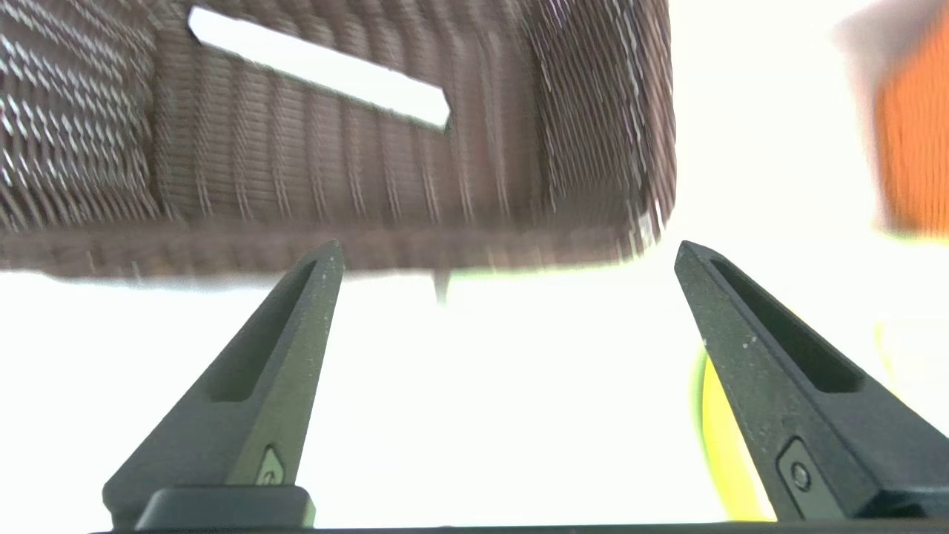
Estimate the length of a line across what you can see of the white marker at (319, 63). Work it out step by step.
True size: about 2.6 cm
Edge pixels: (312, 85), (325, 47)
Size in the image = sqrt((325 - 312)^2 + (85 - 47)^2) = 40 px
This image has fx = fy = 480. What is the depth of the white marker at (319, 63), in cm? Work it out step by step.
Distance from the camera = focal length * true size / size in the image = 480 * 2.6 / 40 = 31.2 cm
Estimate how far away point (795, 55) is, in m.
0.36
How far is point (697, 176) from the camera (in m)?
0.33
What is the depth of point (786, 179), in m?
0.34
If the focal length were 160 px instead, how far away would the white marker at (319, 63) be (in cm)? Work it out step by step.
Distance from the camera = focal length * true size / size in the image = 160 * 2.6 / 40 = 10.4 cm
